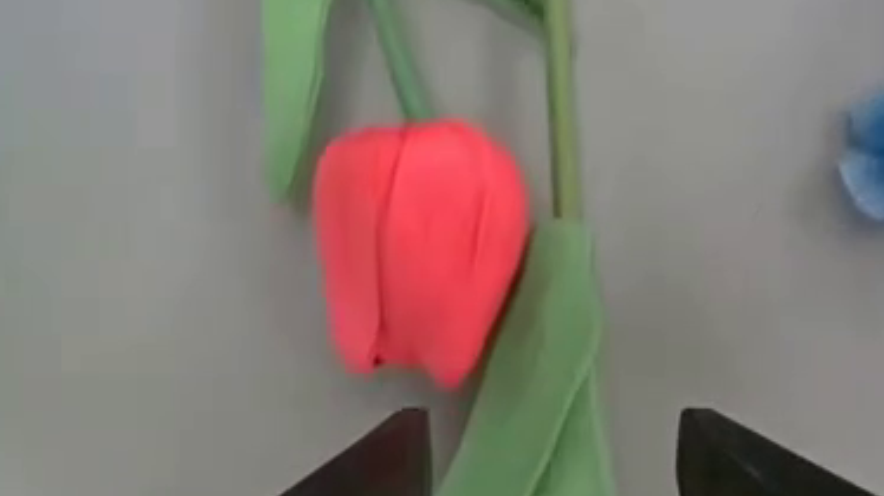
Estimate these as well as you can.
The red tulip is roughly 0.034 m across.
The long green leaf is at a depth of 0.138 m.
The distance from the camera to the red tulip is 0.123 m.
